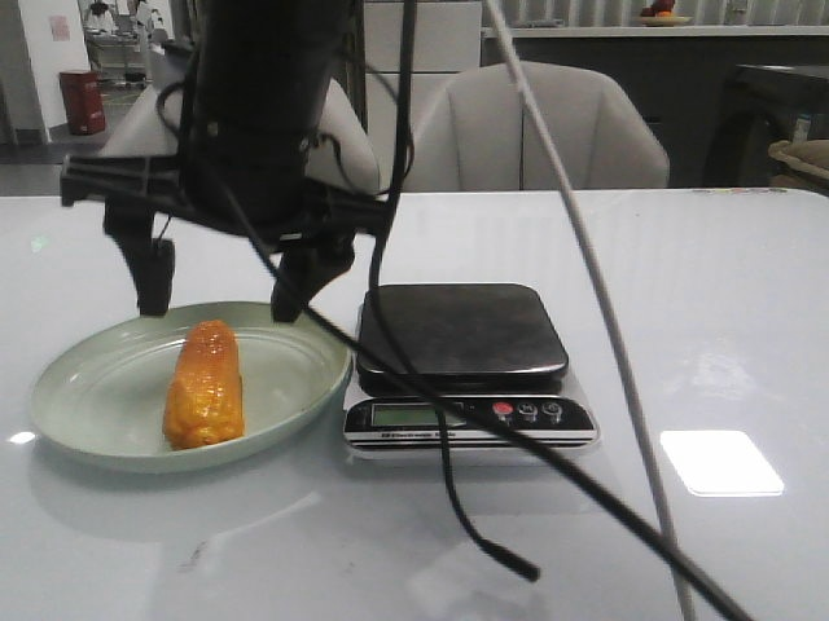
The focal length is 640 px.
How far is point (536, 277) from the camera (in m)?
0.64
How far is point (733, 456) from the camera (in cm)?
37.8
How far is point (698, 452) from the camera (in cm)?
38.2
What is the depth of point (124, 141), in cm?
111.0
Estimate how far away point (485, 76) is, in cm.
25.4
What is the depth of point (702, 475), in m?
0.36
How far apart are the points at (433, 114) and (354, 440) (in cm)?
94.1
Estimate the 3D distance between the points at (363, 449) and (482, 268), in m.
0.37
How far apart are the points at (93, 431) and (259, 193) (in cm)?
20.5
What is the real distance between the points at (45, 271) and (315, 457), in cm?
45.8
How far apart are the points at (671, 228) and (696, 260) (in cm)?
11.6
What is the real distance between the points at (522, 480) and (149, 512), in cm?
20.4
